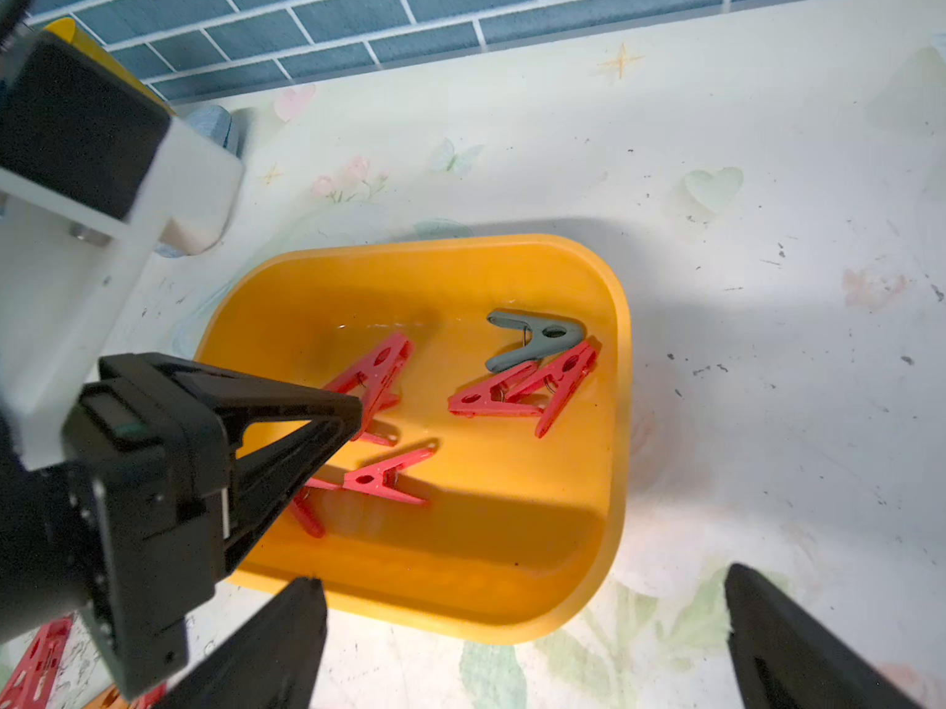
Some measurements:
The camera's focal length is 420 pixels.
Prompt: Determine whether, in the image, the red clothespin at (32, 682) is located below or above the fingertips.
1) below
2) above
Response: 1

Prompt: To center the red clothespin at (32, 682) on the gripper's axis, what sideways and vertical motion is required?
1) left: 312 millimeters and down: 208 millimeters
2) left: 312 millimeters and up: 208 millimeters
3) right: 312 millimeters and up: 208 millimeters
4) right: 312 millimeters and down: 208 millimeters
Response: 1

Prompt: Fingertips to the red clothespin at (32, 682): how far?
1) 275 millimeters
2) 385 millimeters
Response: 2

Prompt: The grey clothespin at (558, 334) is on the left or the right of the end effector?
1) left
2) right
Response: 2

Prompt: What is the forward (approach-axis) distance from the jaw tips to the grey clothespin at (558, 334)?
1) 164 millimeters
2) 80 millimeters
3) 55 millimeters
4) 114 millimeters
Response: 1

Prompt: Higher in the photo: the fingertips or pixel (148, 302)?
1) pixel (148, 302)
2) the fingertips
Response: 1

